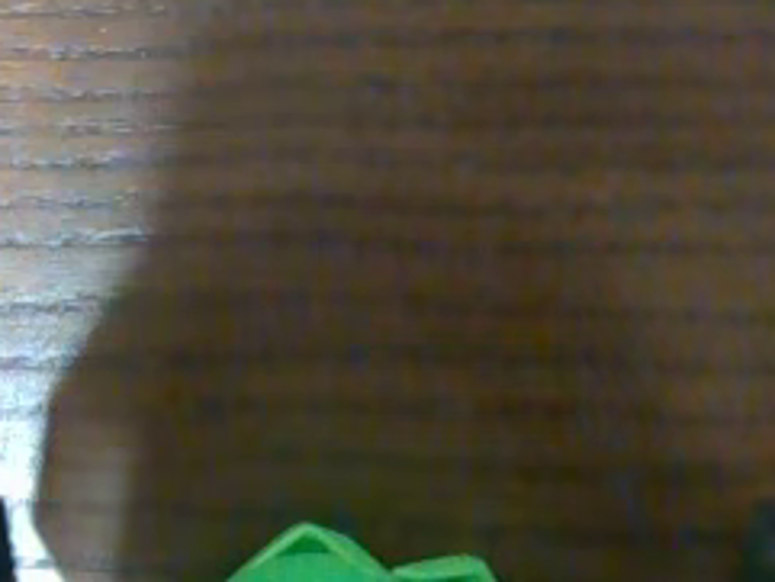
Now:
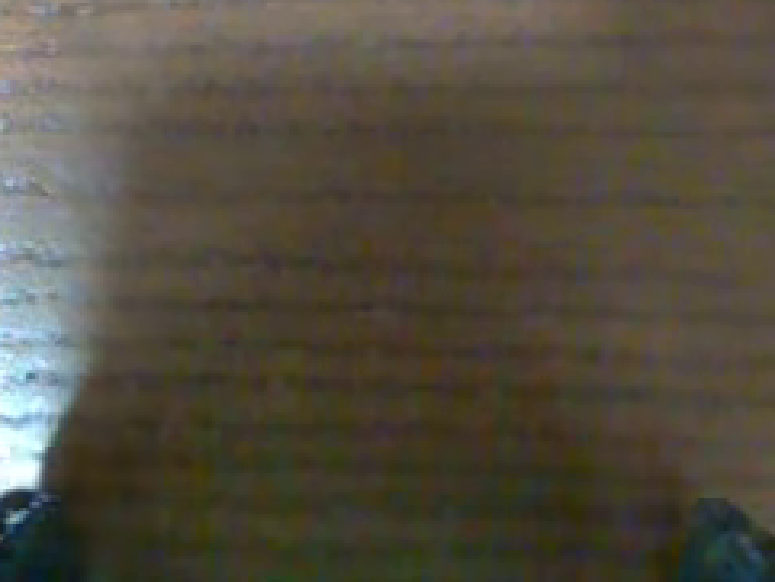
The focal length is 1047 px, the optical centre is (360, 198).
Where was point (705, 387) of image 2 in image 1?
out of view
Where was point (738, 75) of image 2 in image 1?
out of view
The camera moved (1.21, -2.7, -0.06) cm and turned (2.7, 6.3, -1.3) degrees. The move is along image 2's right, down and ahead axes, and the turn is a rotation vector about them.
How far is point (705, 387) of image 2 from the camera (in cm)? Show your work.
In image 1: out of view, so can't triangulate
Depth ≈ 9.8 cm
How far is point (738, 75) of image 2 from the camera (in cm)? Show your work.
In image 1: out of view, so can't triangulate
Depth ≈ 9.6 cm
